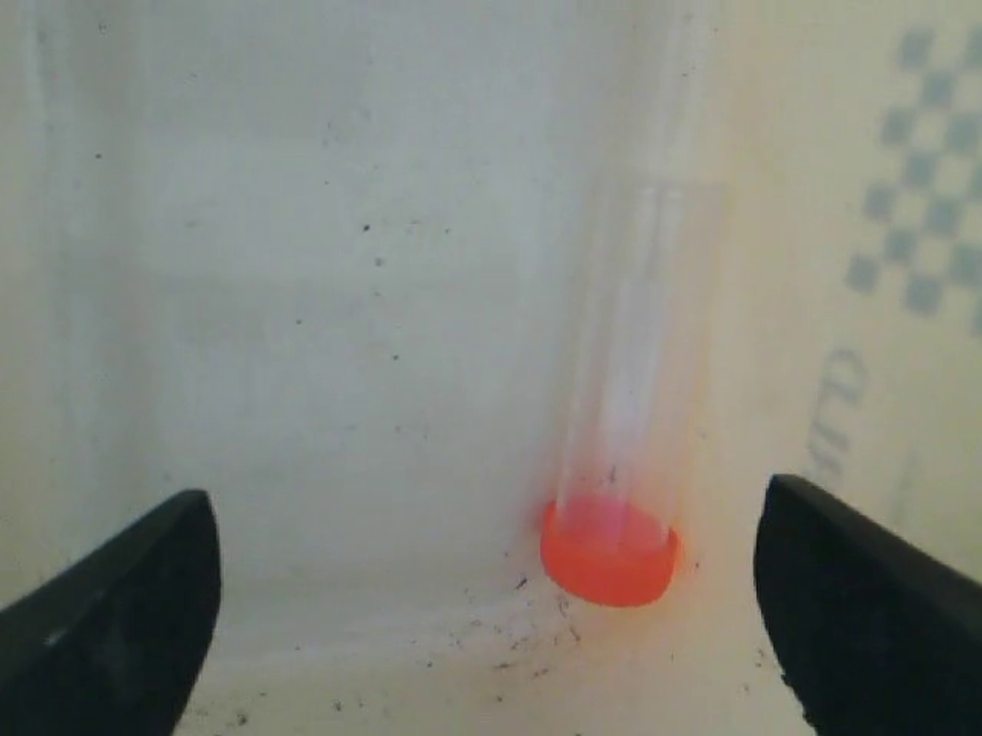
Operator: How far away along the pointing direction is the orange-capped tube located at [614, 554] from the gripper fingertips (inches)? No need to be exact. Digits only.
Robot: 2
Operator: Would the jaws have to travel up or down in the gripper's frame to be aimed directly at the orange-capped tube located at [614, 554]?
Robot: down
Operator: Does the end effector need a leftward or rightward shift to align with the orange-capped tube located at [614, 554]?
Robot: right
